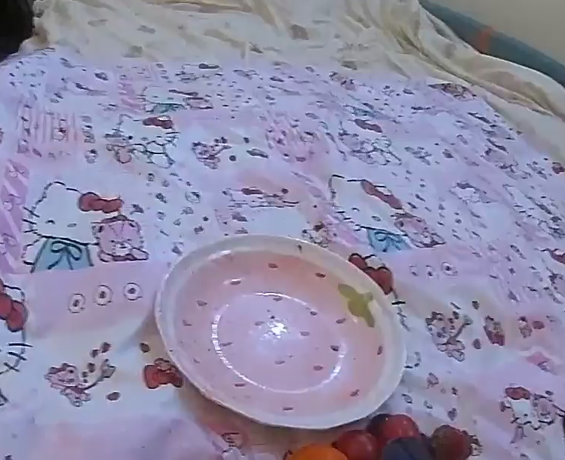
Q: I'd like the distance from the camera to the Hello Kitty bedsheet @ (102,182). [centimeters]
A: 46.2 centimeters
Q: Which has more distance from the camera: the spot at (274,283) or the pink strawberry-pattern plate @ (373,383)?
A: The spot at (274,283)
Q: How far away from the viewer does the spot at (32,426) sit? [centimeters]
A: 22.5 centimeters
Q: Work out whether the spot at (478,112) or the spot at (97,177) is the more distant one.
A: The spot at (478,112)
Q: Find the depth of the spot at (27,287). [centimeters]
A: 32.2 centimeters
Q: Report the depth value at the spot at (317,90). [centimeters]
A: 84.4 centimeters
